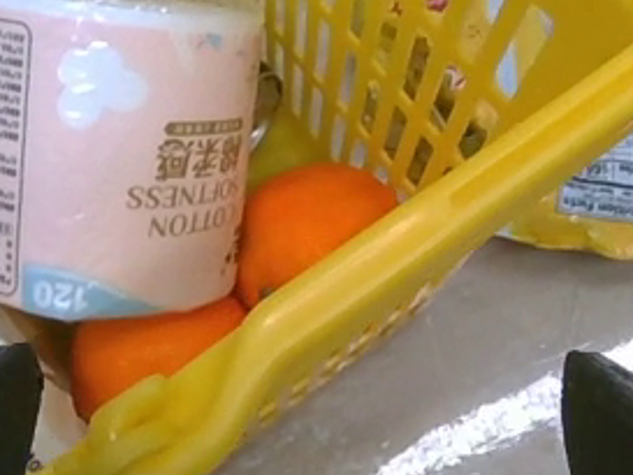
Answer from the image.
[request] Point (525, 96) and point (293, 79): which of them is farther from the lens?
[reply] I think point (293, 79).
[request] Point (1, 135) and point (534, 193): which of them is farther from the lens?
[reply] I think point (1, 135).
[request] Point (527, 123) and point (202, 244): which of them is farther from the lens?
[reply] I think point (202, 244).
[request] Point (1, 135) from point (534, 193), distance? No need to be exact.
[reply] Best guess: 18 cm.
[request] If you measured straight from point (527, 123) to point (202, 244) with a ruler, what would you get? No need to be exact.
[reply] About 17 cm apart.
